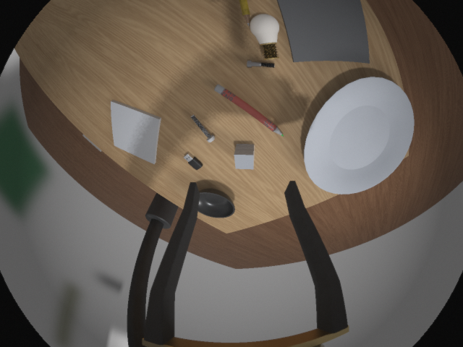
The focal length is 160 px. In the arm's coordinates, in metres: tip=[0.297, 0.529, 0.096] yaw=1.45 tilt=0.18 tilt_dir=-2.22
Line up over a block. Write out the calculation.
Block: at (244, 156)
Spot straight below the gripper: (250, 131)
Gap right in the picture ≈ -0.004 m
Gap up in the picture ≈ -0.024 m
Picture right, in the arm's axes = (cos(yaw), sin(yaw)) = (cos(1.45), sin(1.45)) = (0.121, 0.993)
Picture up, in the arm's axes = (-sin(yaw), cos(yaw)) = (-0.993, 0.121)
Move = gap right × picture right + gap up × picture up = -0.004 × (0.121, 0.993) + (-0.024) × (-0.993, 0.121) = (0.023, -0.007) m
New position = tip + move = (0.297, 0.529) + (0.023, -0.007) = (0.320, 0.522) m
Length of the move = √(0.023² + (-0.007)²) = 0.024 m
Lined up to begin with (within 0.02 m)? 0.024 ≥ 0.02, so no
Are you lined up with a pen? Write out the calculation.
Pen: at (247, 108)
Spot straight below the gripper: (250, 131)
Gap right in the picture ≈ -0.003 m
Gap up in the picture ≈ 0.036 m
Picture right, in the arm's axes = (cos(yaw), sin(yaw)) = (cos(1.45), sin(1.45)) = (0.121, 0.993)
Picture up, in the arm's axes = (-sin(yaw), cos(yaw)) = (-0.993, 0.121)
Move = gap right × picture right + gap up × picture up = -0.003 × (0.121, 0.993) + 0.036 × (-0.993, 0.121) = (-0.036, 0.001) m
New position = tip + move = (0.297, 0.529) + (-0.036, 0.001) = (0.261, 0.530) m
Length of the move = √((-0.036)² + 0.001²) = 0.036 m
Lined up (within 0.02 m)? 0.036 ≥ 0.02, so no
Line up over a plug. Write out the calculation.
Plug: at (193, 161)
Spot straight below the gripper: (250, 131)
Gap right in the picture ≈ -0.085 m
Gap up in the picture ≈ -0.055 m
Picture right, in the arm's axes = (cos(yaw), sin(yaw)) = (cos(1.45), sin(1.45)) = (0.121, 0.993)
Picture up, in the arm's axes = (-sin(yaw), cos(yaw)) = (-0.993, 0.121)
Move = gap right × picture right + gap up × picture up = -0.085 × (0.121, 0.993) + (-0.055) × (-0.993, 0.121) = (0.044, -0.091) m
New position = tip + move = (0.297, 0.529) + (0.044, -0.091) = (0.341, 0.438) m
Length of the move = √(0.044² + (-0.091)²) = 0.101 m
Lined up to begin with (within 0.02 m)? 0.101 ≥ 0.02, so no
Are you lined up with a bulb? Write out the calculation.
Bulb: at (266, 34)
Spot straight below the gripper: (250, 131)
Gap right in the picture ≈ 0.012 m
Gap up in the picture ≈ 0.121 m
Picture right, in the arm's axes = (cos(yaw), sin(yaw)) = (cos(1.45), sin(1.45)) = (0.121, 0.993)
Picture up, in the arm's axes = (-sin(yaw), cos(yaw)) = (-0.993, 0.121)
Move = gap right × picture right + gap up × picture up = 0.012 × (0.121, 0.993) + 0.121 × (-0.993, 0.121) = (-0.119, 0.027) m
New position = tip + move = (0.297, 0.529) + (-0.119, 0.027) = (0.178, 0.556) m
Length of the move = √((-0.119)² + 0.027²) = 0.122 m
Lined up (within 0.02 m)? 0.122 ≥ 0.02, so no
